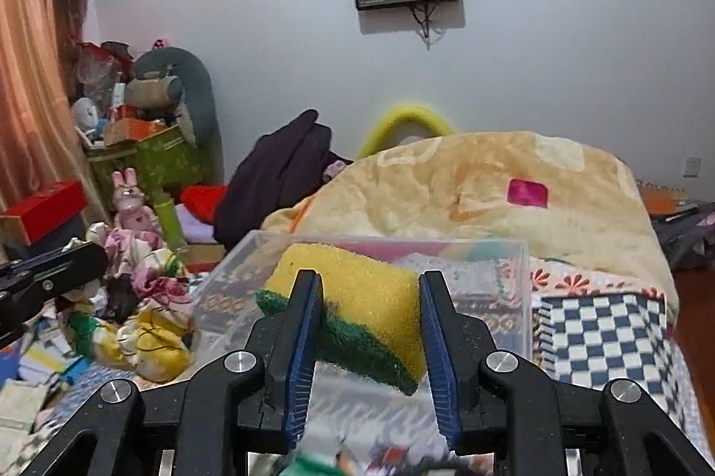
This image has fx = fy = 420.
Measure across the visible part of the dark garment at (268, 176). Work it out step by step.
Physical span ~ 38.3 cm
Endpoints: (214, 214), (331, 135)
Span in pixels = sqrt((331 - 214)**2 + (214 - 135)**2) = 141 px
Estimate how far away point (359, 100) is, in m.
1.710
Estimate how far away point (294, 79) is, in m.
1.743
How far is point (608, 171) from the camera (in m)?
0.795
